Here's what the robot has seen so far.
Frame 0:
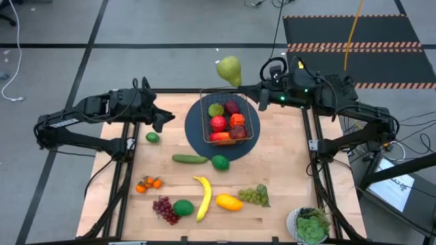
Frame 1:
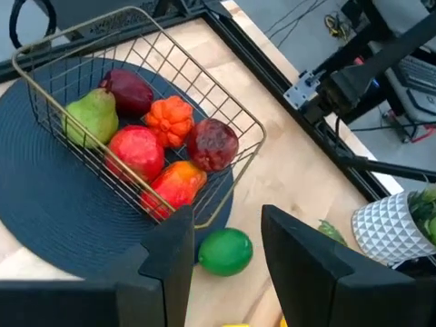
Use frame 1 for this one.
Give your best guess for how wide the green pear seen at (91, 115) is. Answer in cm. ~7.5 cm
